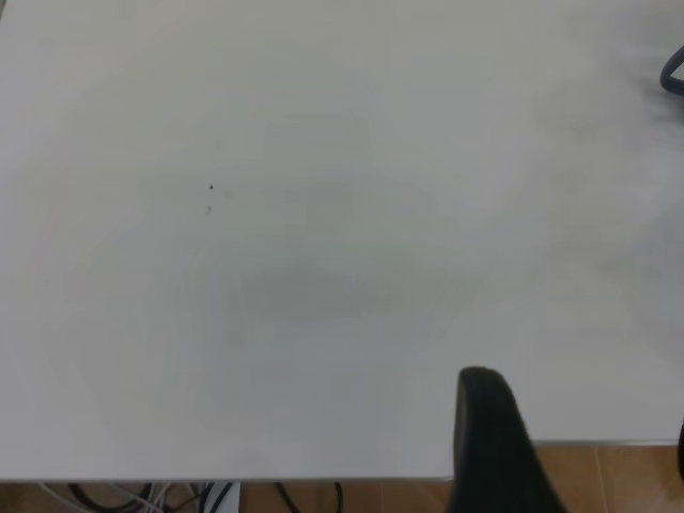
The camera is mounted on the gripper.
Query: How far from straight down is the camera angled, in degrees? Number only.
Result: 27
